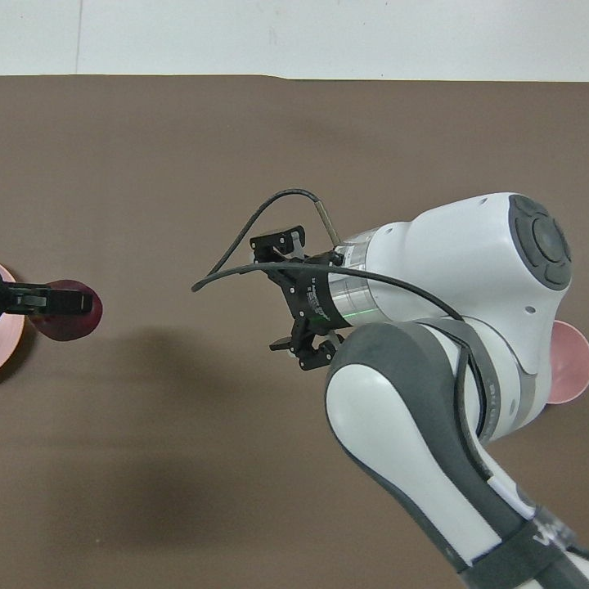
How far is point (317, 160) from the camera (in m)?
0.92
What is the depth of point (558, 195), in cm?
89.9
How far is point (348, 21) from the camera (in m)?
0.96
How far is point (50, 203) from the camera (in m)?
0.89
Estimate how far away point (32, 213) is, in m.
0.89
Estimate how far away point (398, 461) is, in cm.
33.7
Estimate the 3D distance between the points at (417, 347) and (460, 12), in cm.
82.9
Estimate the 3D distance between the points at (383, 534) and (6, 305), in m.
0.60
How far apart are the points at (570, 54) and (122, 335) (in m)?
0.87
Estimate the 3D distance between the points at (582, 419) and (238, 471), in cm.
53.0
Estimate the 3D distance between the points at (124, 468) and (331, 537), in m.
0.33
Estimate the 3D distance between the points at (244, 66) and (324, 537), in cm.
75.9
